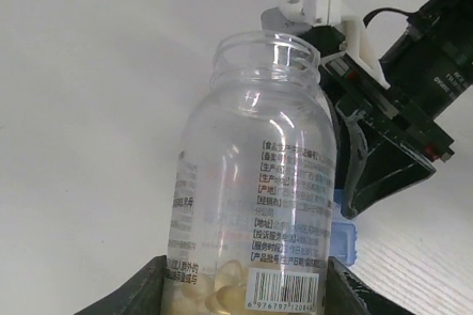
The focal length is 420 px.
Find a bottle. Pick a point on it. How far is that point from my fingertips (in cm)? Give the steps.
Where the fingertips would meet: at (247, 266), depth ≈ 14.9 cm
Bottle: at (254, 180), depth ≈ 11.9 cm
Ahead = object depth − fingertip depth = 11.9 − 14.9 = -3.0 cm
Right of the fingertips ≈ 0.2 cm
Down from the fingertips ≈ -2.8 cm
Total distance = √(ahead² + right² + down²) = √((-3.0)² + 0.2² + (-2.8)²) = 4.1 cm
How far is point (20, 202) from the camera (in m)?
0.42
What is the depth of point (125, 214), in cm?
41.4
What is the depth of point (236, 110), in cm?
12.4
